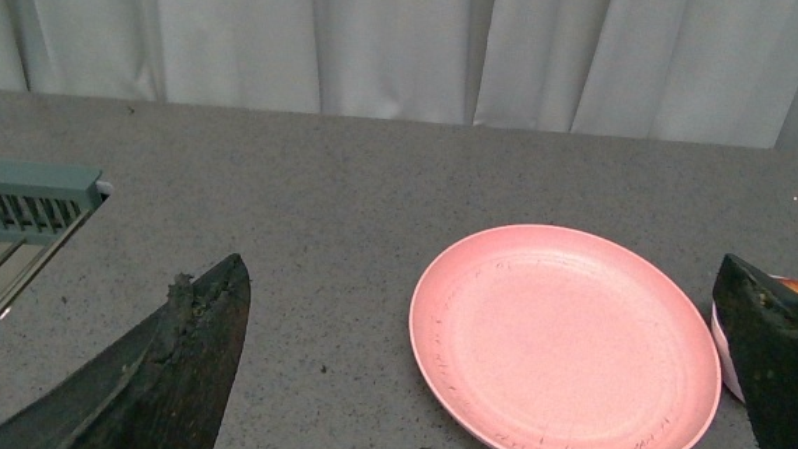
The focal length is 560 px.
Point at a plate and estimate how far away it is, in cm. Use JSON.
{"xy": [557, 344], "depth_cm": 42.6}
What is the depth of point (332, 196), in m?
0.581
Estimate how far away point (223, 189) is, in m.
0.585
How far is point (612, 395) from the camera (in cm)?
39.2
